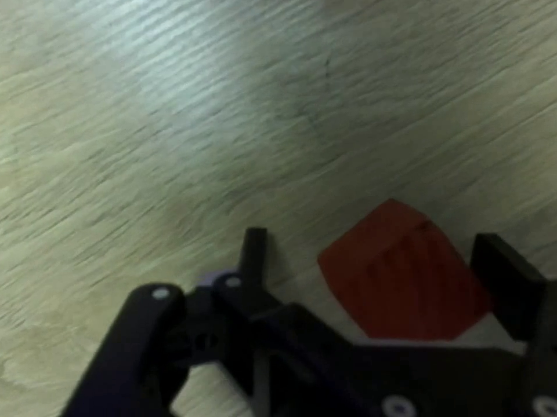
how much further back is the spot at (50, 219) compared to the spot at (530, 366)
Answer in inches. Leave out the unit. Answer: 3.2
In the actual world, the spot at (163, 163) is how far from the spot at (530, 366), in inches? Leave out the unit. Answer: 5.1
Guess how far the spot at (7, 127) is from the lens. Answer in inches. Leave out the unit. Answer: 6.1
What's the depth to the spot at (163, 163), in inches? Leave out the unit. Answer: 6.3
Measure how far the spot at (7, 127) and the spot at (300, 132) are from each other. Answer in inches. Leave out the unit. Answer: 4.2
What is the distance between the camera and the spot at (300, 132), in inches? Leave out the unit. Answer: 6.3
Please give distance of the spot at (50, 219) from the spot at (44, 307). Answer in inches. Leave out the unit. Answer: 1.4
